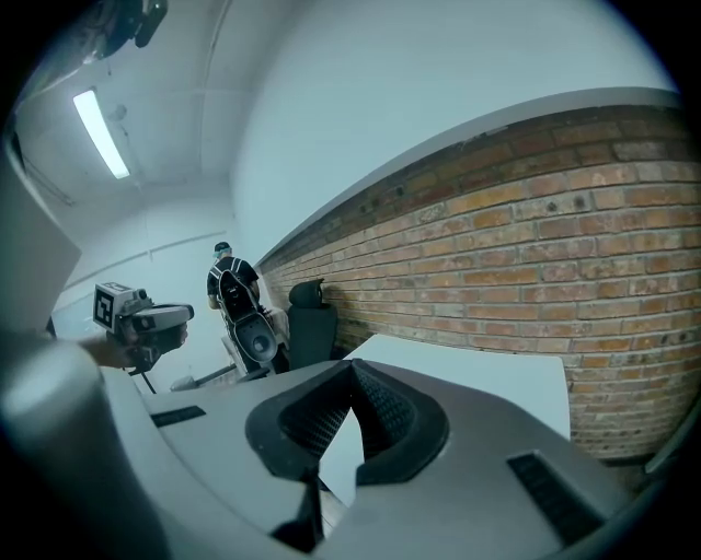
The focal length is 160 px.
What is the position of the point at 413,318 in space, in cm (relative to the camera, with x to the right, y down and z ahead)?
(26.2, 16.9, 68.2)

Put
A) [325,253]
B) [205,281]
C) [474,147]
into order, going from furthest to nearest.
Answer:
1. [205,281]
2. [325,253]
3. [474,147]

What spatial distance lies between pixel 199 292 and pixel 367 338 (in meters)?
2.560

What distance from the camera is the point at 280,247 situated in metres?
1.542

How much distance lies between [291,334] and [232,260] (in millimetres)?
1043

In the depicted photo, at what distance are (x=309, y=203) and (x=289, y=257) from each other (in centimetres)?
80.2

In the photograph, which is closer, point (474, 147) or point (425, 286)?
point (474, 147)

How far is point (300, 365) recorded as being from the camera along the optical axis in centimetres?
96.6

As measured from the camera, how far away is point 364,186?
1.880 ft

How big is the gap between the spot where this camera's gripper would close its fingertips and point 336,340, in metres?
1.220

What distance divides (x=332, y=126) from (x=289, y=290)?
59.27 inches

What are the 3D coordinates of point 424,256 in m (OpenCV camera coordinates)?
(0.261, -0.085, 0.574)

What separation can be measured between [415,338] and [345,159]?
2.569 ft

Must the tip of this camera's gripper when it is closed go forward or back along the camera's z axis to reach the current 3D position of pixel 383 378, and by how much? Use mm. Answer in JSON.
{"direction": "back", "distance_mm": 23}

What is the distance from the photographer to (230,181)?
6.886ft

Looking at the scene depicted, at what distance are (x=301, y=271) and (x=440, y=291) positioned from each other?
1.080 metres

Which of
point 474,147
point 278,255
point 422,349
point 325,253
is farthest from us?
point 278,255

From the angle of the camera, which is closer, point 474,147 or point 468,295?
point 474,147

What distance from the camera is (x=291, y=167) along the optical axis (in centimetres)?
75.9

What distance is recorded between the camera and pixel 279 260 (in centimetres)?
166.0

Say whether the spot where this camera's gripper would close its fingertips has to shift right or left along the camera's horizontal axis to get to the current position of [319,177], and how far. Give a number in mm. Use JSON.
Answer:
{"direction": "left", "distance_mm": 137}

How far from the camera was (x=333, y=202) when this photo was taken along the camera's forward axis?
2.198 feet

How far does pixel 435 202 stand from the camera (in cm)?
48.6

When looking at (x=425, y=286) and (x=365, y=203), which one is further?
(x=365, y=203)

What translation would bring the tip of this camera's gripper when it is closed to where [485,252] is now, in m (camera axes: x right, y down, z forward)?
(0.409, -0.137, 0.313)

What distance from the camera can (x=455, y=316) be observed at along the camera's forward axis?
545 millimetres

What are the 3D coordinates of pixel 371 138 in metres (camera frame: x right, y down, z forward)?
(0.058, -0.436, 0.416)
